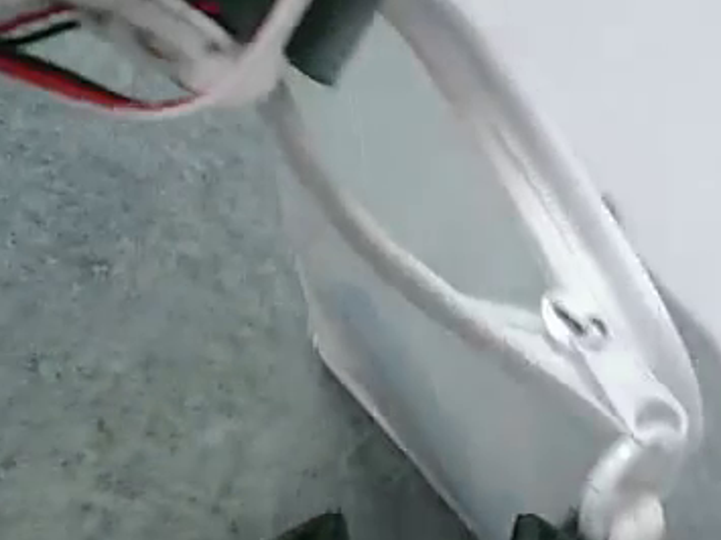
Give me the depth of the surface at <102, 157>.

~362mm

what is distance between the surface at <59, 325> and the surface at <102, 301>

~18mm

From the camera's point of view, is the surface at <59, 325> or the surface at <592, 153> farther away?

The surface at <592, 153>

